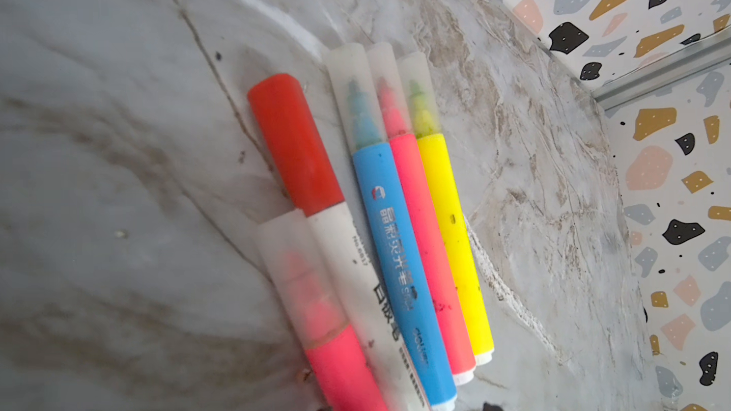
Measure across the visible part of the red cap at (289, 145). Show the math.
Real size ≈ 1.5 cm
Edge pixels: (271, 153), (319, 134)
Apparent size = √((319 − 271)² + (153 − 134)²) = 52 px
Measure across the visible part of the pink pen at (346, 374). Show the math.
Real size ≈ 1.4 cm
Edge pixels: (320, 386), (366, 366)
Apparent size = √((366 − 320)² + (386 − 366)²) = 50 px
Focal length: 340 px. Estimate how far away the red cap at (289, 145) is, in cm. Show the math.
Depth = focal length × real size ÷ apparent size = 340 × 1.5 ÷ 52 = 9.8 cm
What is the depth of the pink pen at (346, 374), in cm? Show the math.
Depth = focal length × real size ÷ apparent size = 340 × 1.4 ÷ 50 = 9.5 cm
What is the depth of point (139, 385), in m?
0.08
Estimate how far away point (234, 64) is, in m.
0.11
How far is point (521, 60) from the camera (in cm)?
28.3
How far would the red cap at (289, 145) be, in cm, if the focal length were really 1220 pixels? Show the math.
Depth = focal length × real size ÷ apparent size = 1220 × 1.5 ÷ 52 = 35.2 cm
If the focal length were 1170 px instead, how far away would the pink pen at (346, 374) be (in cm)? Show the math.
Depth = focal length × real size ÷ apparent size = 1170 × 1.4 ÷ 50 = 32.8 cm
